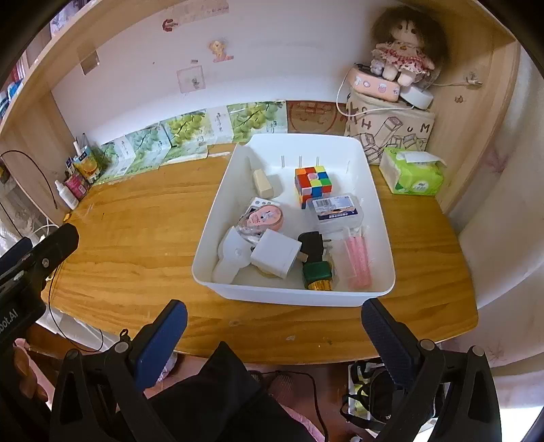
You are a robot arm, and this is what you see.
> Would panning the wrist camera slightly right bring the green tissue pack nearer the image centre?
yes
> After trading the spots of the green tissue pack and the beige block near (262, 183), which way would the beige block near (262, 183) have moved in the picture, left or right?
right
